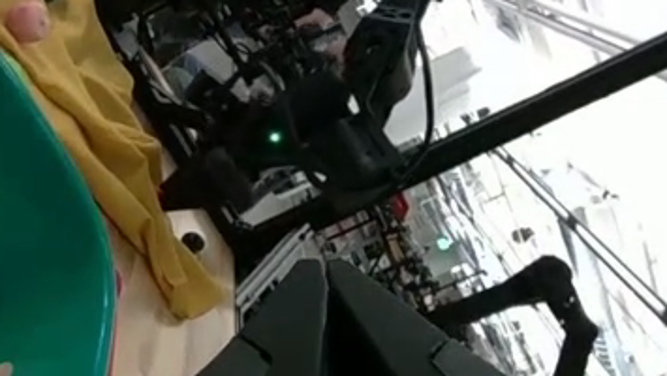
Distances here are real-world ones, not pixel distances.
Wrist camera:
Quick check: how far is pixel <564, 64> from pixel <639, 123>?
My estimate is 0.59 m.
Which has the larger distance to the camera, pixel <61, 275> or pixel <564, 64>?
That would be pixel <564, 64>.
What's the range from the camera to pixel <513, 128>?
The camera is 0.79 m from pixel <513, 128>.
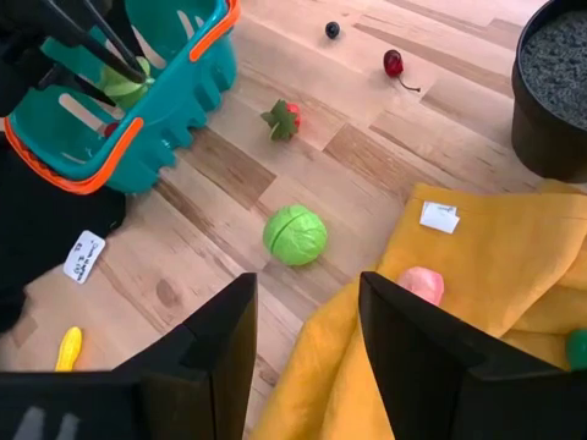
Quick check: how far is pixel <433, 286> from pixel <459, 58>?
My estimate is 0.23 m.
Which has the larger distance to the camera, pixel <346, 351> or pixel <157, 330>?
That would be pixel <157, 330>.
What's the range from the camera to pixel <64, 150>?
The camera is 0.41 m from pixel <64, 150>.
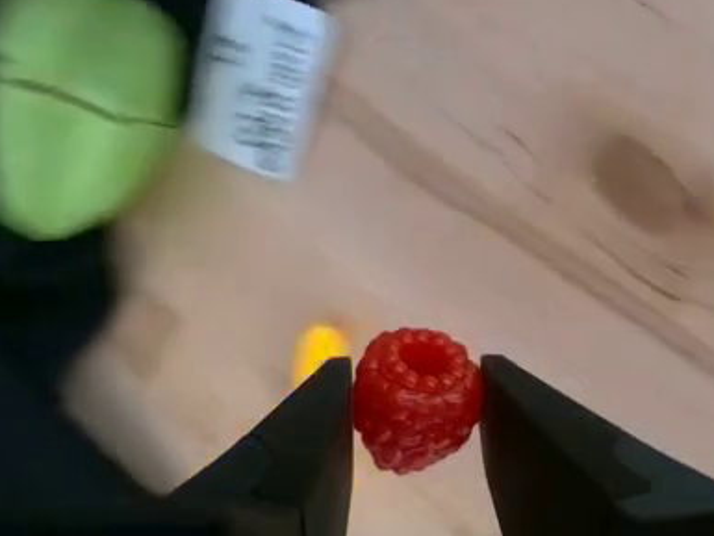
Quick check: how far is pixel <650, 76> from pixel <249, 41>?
My estimate is 0.11 m.
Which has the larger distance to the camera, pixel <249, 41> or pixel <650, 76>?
That would be pixel <249, 41>.
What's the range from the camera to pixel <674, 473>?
The camera is 0.06 m from pixel <674, 473>.
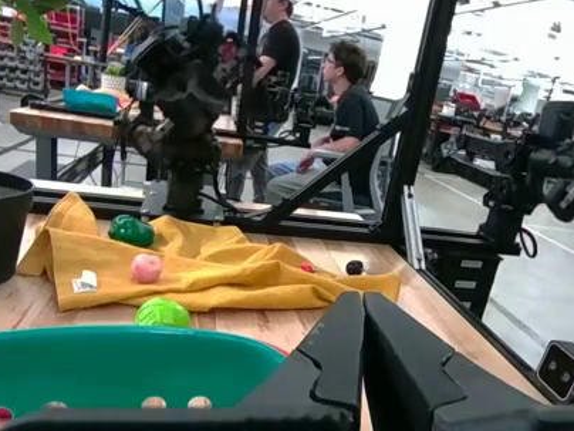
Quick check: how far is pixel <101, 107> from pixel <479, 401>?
My estimate is 2.04 m.
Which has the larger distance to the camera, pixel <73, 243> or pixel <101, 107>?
That would be pixel <101, 107>.
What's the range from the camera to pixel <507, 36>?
The camera is 4.55 m from pixel <507, 36>.
